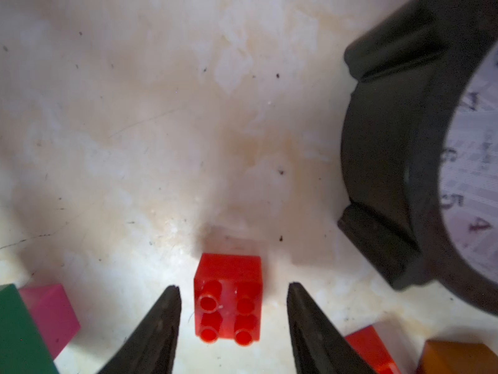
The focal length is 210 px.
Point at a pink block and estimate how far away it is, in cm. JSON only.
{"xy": [47, 303], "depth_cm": 11.7}
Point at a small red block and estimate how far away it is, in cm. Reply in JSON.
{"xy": [364, 340], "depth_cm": 11.2}
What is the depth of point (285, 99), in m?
0.092
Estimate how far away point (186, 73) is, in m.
0.092
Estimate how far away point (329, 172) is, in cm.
9.8
